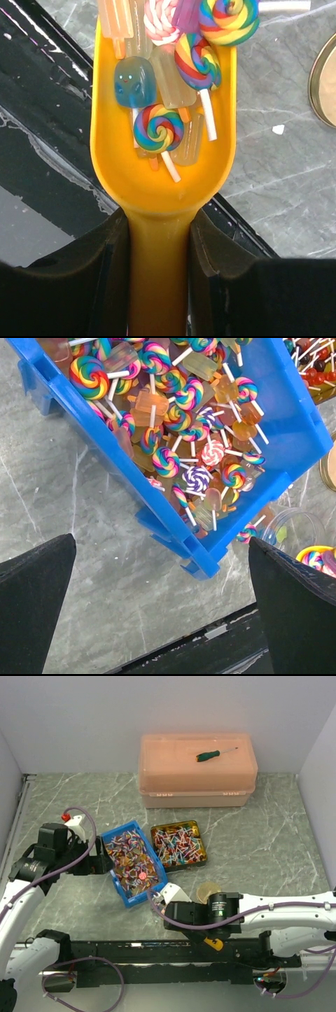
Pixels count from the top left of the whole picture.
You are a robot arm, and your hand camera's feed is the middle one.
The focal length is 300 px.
Prompt: How distant is the candies at column 185, row 443 from the gripper fingertips?
A) 0.325 m
B) 0.156 m
Response: B

